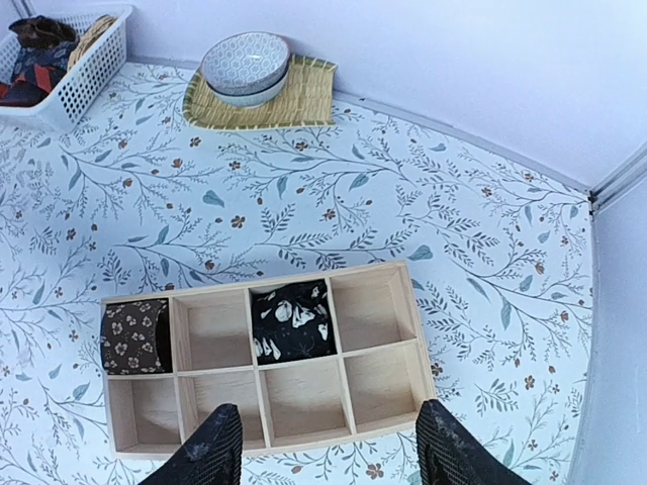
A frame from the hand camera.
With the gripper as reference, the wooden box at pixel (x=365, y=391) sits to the right.
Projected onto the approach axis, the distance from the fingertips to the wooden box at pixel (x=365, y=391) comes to seventeen centimetres.
